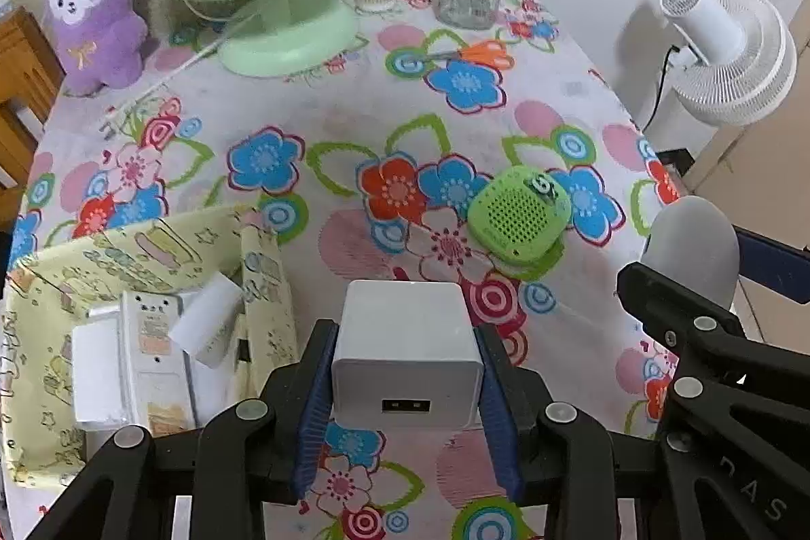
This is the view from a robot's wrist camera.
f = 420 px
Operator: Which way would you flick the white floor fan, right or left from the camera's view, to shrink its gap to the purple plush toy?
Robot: left
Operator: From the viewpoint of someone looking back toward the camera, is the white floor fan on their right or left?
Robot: left
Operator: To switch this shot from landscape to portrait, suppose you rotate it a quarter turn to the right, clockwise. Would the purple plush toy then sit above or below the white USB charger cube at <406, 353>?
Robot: above
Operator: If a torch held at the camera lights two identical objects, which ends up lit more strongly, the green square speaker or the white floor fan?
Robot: the green square speaker
